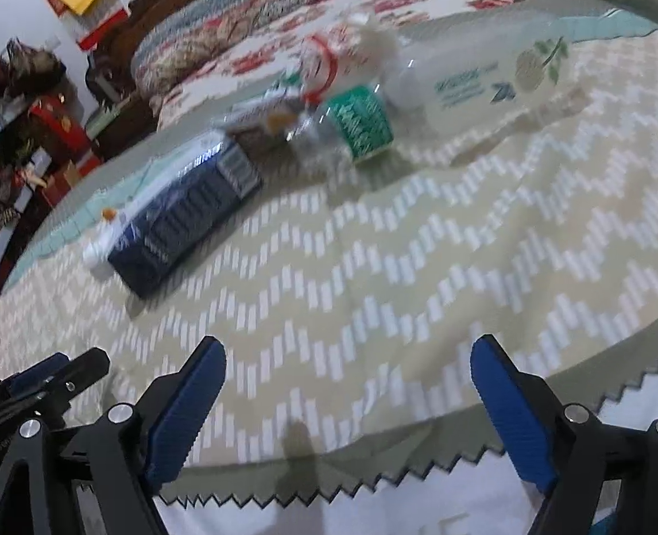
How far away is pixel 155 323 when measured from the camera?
212 millimetres

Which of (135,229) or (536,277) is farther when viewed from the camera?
(135,229)

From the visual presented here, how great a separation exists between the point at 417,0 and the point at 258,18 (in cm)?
72.9

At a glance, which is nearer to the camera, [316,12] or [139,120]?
[316,12]

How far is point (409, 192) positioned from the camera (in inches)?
7.65

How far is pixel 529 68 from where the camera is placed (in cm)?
16.7

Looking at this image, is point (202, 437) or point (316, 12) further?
point (316, 12)

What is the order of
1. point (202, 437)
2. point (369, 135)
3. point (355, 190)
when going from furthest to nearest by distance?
point (355, 190), point (369, 135), point (202, 437)

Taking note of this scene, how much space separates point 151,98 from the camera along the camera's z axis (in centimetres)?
120.4

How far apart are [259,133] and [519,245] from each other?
0.564 ft

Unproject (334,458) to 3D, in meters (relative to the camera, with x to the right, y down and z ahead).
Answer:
(0.001, 0.075, 0.124)

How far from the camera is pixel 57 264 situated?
0.354m

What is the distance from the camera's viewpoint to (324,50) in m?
0.202

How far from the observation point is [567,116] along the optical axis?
0.180m

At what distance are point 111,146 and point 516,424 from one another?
2.096 metres

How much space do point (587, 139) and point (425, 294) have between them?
147 mm

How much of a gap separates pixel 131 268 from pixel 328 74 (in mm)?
183

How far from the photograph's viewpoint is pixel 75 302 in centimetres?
27.5

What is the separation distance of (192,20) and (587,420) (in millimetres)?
2055

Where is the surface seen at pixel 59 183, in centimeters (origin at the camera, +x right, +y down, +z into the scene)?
(-125.0, -36.8, 124.7)

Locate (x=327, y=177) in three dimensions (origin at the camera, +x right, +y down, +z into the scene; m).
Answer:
(-0.001, -0.060, 0.231)

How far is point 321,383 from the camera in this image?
0.483 feet

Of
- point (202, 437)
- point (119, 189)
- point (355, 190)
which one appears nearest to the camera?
point (202, 437)
